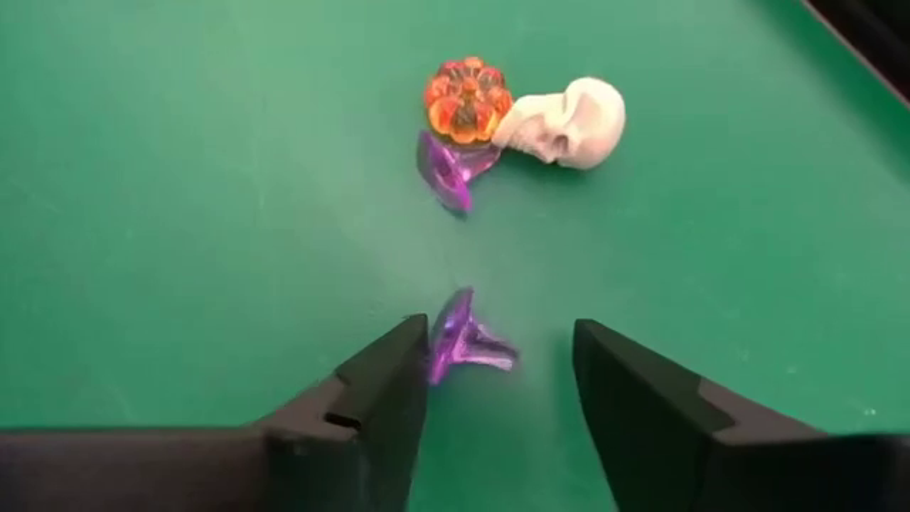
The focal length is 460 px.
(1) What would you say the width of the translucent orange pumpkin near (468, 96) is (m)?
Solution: The real-world width of the translucent orange pumpkin near (468, 96) is close to 0.023 metres.
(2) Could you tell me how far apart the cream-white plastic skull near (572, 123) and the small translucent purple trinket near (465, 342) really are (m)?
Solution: Straight-line distance, the cream-white plastic skull near (572, 123) to the small translucent purple trinket near (465, 342): 0.061 metres.
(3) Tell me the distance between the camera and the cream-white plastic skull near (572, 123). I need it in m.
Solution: From the look of it, the cream-white plastic skull near (572, 123) is 0.116 metres from the camera.
